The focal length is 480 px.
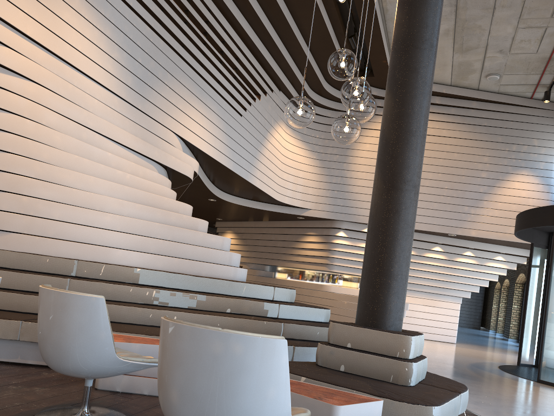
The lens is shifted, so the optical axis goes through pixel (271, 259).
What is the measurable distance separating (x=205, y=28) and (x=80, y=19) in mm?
2843

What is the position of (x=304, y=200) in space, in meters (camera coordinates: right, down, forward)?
(0.81, -1.47, 11.79)

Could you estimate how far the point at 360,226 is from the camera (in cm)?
1193

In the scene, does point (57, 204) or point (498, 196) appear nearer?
point (57, 204)

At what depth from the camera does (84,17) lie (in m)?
5.00

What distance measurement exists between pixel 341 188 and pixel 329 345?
8.54 meters

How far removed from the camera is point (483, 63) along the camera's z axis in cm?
1006

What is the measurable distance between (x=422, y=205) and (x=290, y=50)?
15.8ft

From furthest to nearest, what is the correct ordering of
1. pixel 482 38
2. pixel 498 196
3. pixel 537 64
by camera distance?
pixel 498 196, pixel 537 64, pixel 482 38

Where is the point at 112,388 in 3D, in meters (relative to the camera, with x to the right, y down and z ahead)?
(-1.17, 0.94, 3.50)

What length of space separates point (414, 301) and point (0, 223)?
1065cm

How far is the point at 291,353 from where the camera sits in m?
4.67

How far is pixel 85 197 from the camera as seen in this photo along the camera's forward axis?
16.1 ft

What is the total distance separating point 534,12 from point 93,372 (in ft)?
30.1

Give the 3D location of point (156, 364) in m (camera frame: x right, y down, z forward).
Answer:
(-0.69, 0.62, 2.84)

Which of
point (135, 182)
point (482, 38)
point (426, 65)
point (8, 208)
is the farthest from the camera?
point (482, 38)

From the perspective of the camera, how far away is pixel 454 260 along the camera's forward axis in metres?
12.5

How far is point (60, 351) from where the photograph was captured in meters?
2.55

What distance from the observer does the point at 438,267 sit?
12.6 meters

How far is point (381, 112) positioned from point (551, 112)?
13.1 feet

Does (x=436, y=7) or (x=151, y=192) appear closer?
(x=436, y=7)

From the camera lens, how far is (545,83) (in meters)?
10.6

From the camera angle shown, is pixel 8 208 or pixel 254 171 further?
pixel 254 171
